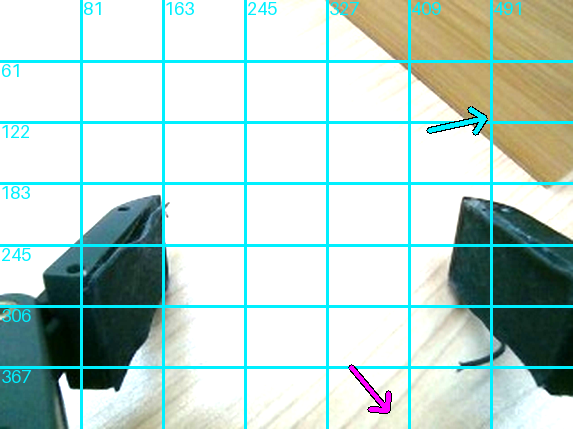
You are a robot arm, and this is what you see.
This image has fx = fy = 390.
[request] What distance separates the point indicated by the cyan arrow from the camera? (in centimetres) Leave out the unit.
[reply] 12.4
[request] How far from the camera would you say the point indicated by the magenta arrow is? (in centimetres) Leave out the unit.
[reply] 9.0
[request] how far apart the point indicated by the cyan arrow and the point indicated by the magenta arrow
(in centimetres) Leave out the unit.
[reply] 9.1
